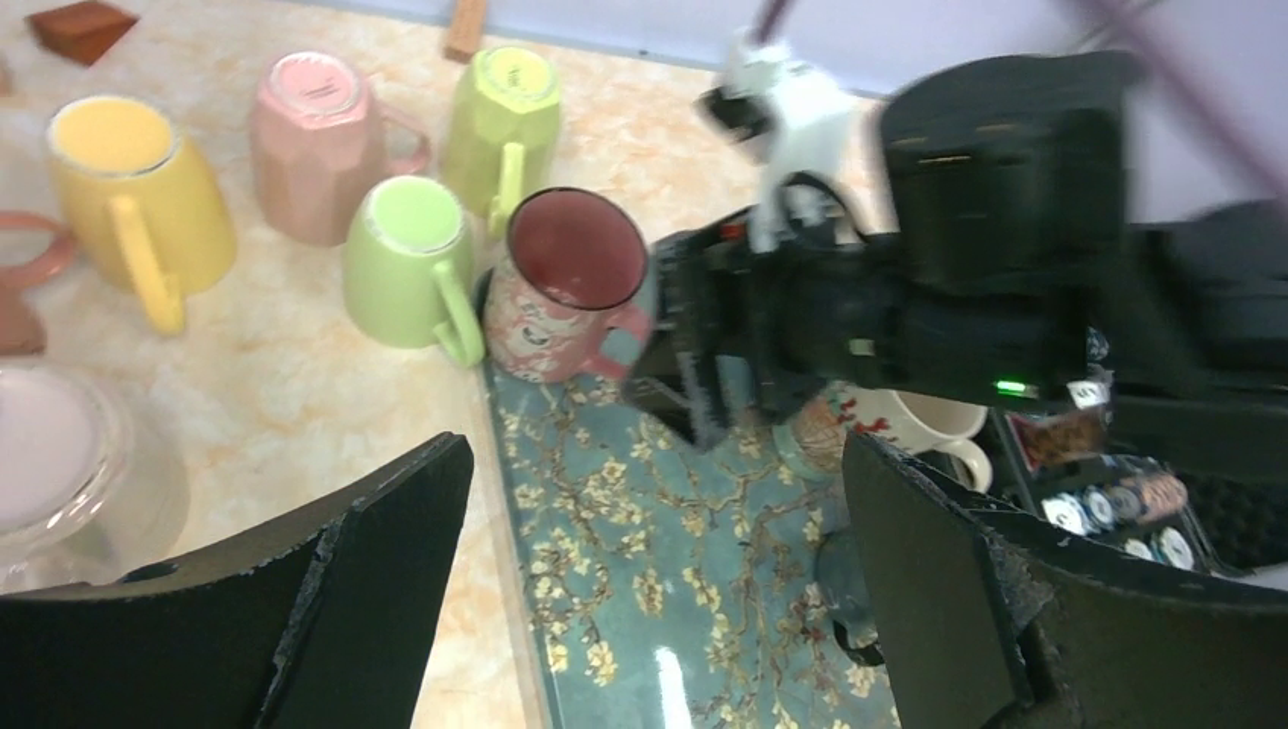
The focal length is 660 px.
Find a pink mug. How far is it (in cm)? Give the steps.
Pixel: (570, 274)
Edges: (561, 188), (570, 378)
Size in the image = sqrt((570 - 561)^2 + (378 - 188)^2) = 190 px
Physical size ≈ 12.9 cm
Distance = focal length * physical size / size in the image = 660 * 12.9 / 190 = 44.8 cm
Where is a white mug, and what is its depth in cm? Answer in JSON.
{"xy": [924, 424], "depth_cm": 41.2}
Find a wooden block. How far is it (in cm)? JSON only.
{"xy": [73, 34], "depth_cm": 44.2}
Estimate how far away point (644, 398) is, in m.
0.344
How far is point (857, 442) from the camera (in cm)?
14.1
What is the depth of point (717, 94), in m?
0.266
